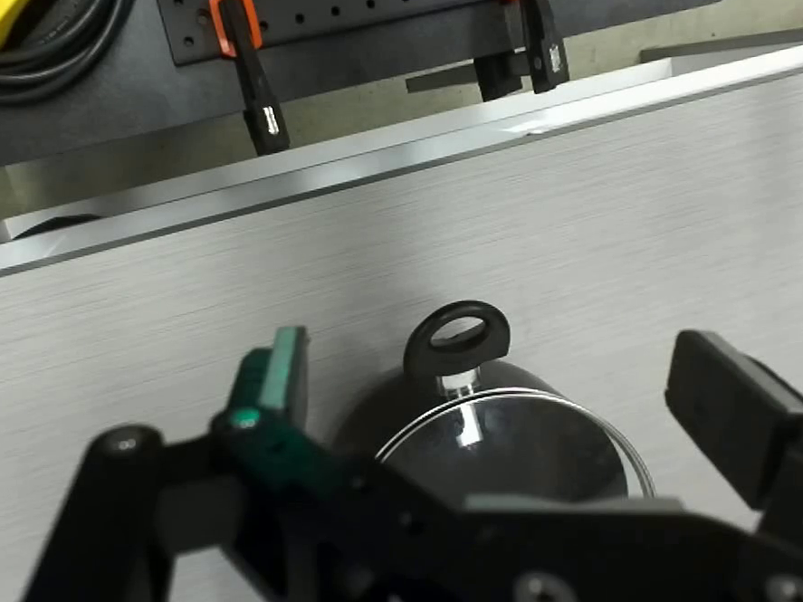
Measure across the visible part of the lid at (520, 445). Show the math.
True span ~ 18.9 cm
Edge pixels: (379, 452), (626, 441)
Span in pixels = sqrt((626 - 379)**2 + (452 - 441)**2) = 247 px
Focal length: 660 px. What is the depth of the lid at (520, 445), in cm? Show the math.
Distance from the camera = focal length * true span / span in pixels = 660 * 18.9 / 247 = 50.5 cm
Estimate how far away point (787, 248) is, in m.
0.65
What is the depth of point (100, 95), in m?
0.55
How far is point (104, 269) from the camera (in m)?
0.52
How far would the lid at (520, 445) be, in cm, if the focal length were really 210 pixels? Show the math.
Distance from the camera = focal length * true span / span in pixels = 210 * 18.9 / 247 = 16.1 cm
